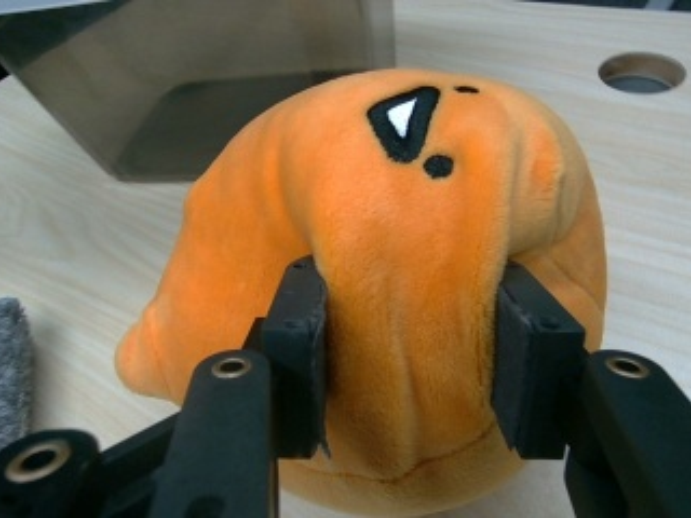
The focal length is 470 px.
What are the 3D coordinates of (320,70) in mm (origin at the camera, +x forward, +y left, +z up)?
(227, 12, 91)

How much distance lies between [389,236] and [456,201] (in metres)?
0.01

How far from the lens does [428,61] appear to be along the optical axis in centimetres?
35.0

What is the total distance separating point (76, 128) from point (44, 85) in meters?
0.03

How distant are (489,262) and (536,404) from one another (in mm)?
25

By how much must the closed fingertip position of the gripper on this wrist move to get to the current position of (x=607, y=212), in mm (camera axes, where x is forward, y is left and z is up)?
(117, -118, 30)

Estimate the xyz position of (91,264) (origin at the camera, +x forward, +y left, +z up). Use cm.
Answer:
(27.9, 14.9, -0.3)

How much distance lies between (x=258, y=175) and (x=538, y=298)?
0.07m

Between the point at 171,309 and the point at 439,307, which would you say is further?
the point at 171,309

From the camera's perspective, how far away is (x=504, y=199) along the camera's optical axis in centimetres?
8.3

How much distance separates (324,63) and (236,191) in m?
0.13

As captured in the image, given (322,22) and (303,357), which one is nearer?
(303,357)

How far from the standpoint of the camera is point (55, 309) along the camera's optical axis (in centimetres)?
26.2

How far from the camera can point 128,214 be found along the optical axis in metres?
0.30

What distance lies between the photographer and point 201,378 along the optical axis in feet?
0.21

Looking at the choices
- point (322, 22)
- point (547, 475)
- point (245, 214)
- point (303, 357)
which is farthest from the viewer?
point (322, 22)

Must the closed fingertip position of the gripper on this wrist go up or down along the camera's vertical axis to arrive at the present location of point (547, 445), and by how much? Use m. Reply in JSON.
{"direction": "down", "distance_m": 0.024}

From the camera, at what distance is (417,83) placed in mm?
95

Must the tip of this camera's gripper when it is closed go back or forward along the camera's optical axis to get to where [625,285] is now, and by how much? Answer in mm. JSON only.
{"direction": "forward", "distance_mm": 90}

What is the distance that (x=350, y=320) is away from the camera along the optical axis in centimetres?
8.5

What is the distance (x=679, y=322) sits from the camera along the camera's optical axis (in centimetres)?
18.7

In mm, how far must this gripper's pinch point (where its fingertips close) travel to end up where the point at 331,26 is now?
149

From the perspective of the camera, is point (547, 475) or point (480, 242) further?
point (547, 475)

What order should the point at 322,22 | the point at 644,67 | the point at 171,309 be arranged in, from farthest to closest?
the point at 644,67, the point at 322,22, the point at 171,309

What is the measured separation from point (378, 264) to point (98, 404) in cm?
19.2

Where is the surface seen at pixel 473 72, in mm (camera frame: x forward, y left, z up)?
(329, -91, 133)

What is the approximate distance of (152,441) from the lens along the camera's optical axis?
0.06m
